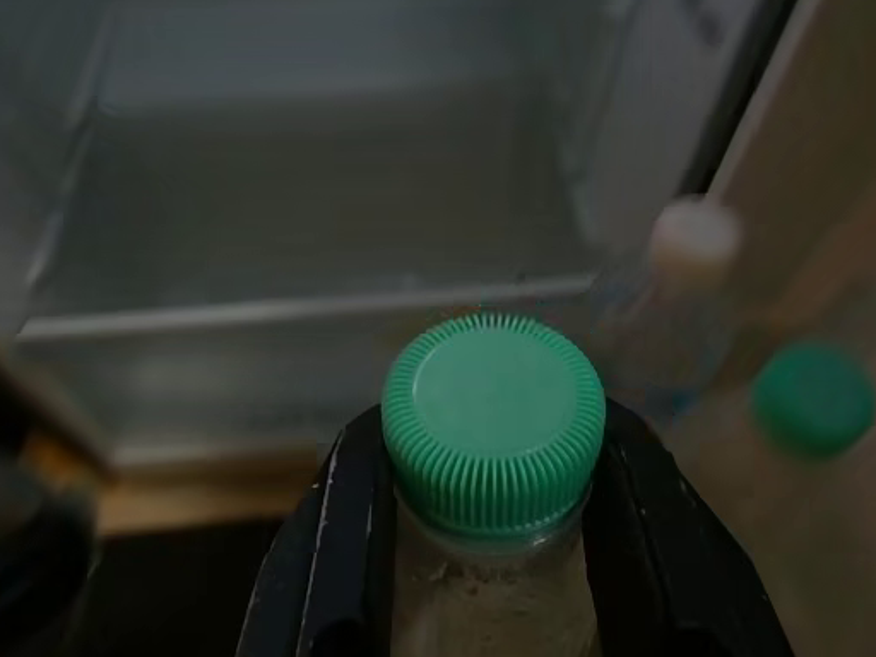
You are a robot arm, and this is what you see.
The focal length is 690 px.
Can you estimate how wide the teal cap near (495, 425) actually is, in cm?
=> 2.7
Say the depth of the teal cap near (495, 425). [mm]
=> 84
